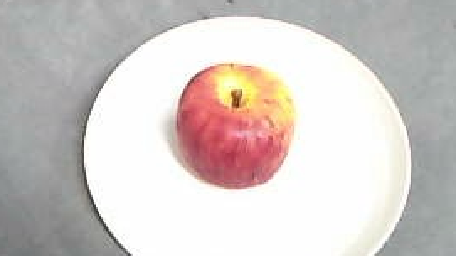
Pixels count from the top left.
Answer with the object that is smaller in real life, the apple or the plate at (x=283, y=238).
Answer: apple
To drag the plate at (x=283, y=238) across to the apple, does it go up or down in the image?
Answer: up
